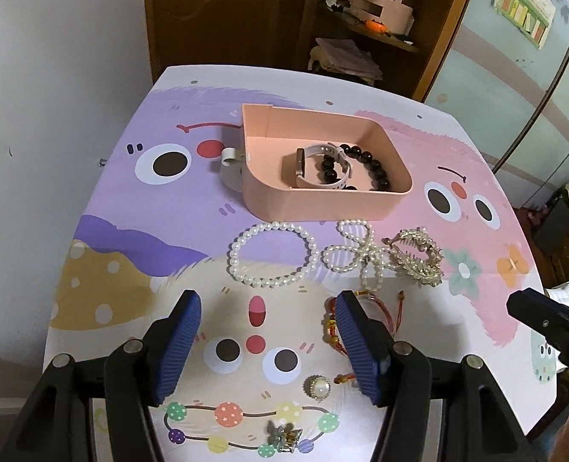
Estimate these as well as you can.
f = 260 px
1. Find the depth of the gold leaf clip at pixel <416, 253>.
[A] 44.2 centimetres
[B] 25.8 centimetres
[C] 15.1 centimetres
B
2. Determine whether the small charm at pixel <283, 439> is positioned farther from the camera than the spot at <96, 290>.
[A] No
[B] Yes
A
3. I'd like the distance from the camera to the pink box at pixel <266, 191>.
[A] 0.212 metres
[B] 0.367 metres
A
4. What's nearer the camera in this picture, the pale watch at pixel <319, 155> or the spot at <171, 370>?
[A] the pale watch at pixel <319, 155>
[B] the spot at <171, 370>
B
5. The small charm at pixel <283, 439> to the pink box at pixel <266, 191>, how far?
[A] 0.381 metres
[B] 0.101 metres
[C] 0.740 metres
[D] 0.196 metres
D
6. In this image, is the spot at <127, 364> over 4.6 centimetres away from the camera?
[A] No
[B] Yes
B
